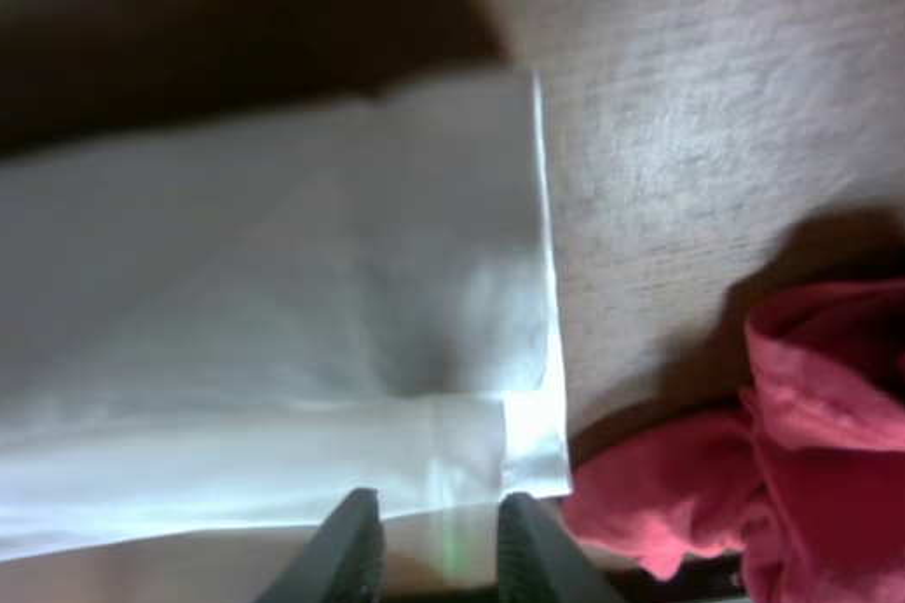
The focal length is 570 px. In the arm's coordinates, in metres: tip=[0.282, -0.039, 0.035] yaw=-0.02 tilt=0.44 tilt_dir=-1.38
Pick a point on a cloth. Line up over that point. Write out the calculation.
Cloth: pixel (832, 478)
Where the gripper would land: (418, 315)
Error right in the picture ≈ 0.100 m
Error up in the picture ≈ -0.036 m
Picture right, in the arm's axes = (cos(yaw), sin(yaw)) = (cos(-0.02), sin(-0.02)) = (1.000, -0.020)
Picture up, in the arm's axes = (-sin(yaw), cos(yaw)) = (0.020, 1.000)
Move = error right × picture right + error up × picture up = 0.100 × (1.000, -0.020) + (-0.036) × (0.020, 1.000) = (0.099, -0.038) m
New position = tip + move = (0.282, -0.039) + (0.099, -0.038) = (0.381, -0.077) m
Length of the move = √(0.099² + (-0.038)²) = 0.106 m
Lined up before moving (within 0.02 m)? 0.106 ≥ 0.02, so no
